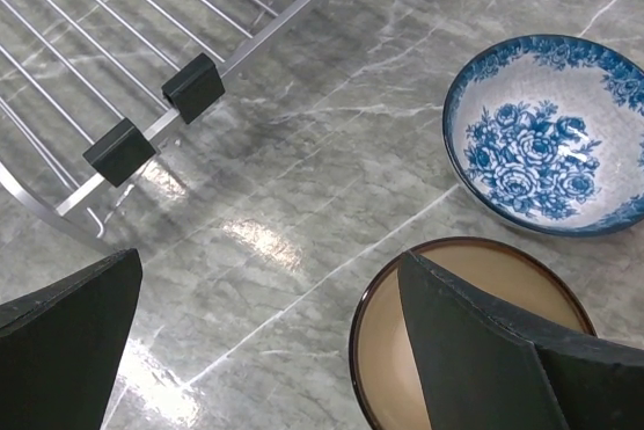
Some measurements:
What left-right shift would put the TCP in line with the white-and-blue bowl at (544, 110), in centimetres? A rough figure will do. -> Right by 17 centimetres.
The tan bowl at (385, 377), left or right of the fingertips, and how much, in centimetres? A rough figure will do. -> Right by 5 centimetres.
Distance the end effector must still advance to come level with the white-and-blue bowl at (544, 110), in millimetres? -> About 148 millimetres.
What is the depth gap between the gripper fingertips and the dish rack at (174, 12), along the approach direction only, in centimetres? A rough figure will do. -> About 27 centimetres.
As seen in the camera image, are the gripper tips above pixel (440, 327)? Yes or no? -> Yes.
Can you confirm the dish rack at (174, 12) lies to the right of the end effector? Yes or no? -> No.
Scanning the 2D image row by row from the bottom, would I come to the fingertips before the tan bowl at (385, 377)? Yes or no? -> No.
